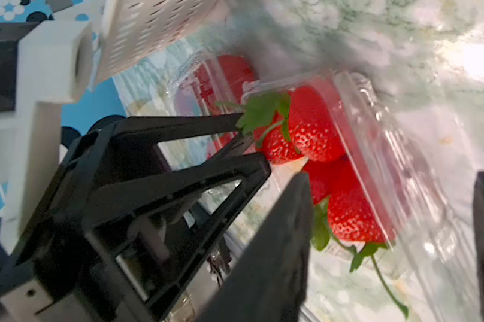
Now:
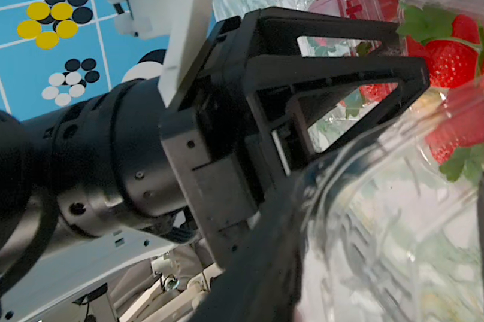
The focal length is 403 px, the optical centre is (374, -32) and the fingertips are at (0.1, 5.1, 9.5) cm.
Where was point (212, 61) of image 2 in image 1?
[58, 198]
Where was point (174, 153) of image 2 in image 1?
[14, 305]
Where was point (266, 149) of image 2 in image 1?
[112, 273]
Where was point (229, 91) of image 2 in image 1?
[72, 227]
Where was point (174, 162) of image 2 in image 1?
[16, 312]
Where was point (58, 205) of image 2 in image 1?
out of view
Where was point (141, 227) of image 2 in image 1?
out of view
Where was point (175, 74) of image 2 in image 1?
[16, 224]
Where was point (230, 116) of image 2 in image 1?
[77, 248]
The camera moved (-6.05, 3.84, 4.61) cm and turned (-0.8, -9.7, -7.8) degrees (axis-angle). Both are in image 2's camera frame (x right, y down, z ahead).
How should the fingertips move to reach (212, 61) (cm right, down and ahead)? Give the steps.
Same point in image 1: (58, 198)
Lens distortion: small
With the camera's turn undone = (58, 198) rotated by (0.8, 9.7, 7.8) degrees = (134, 131)
Parallax in x = 134 - 212 = -78 px
Pixels from centre = 134 - 374 = -240 px
Depth = (focal length * move right - pixels from centre * move ahead) / parallax = (403 * (-6.05) - (-240) * 4.61) / (-78) = (-2438.15 - (-1106.4)) / (-78) = -1331.75 / (-78) = 17.1 cm
Right of the camera ~ -6.9 cm
Down from the camera ~ 3.7 cm
From the fingertips = (right, down, depth) - fingertips = (-6.9, 3.7, 17.1) - (0.1, 5.1, 9.5) = (-7.0, -1.4, 7.6) cm
Is that point where the fingertips would close? no
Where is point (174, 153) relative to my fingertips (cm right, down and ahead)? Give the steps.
Same point in image 1: (14, 305)
Lens distortion: small
With the camera's turn undone = (14, 305) rotated by (0.8, 9.7, 7.8) degrees = (90, 214)
Parallax in x = 90 - 174 = -84 px
Pixels from centre = 90 - 374 = -284 px
Depth = (focal length * move right - pixels from centre * move ahead) / parallax = (403 * (-6.05) - (-284) * 4.61) / (-84) = (-2438.15 - (-1309.24)) / (-84) = -1128.91 / (-84) = 13.4 cm
Right of the camera ~ -6.7 cm
Down from the camera ~ 5.8 cm
From the fingertips = (right, down, depth) - fingertips = (-6.7, 5.8, 13.4) - (0.1, 5.1, 9.5) = (-6.8, 0.7, 3.9) cm
Is that point where the fingertips would close? no
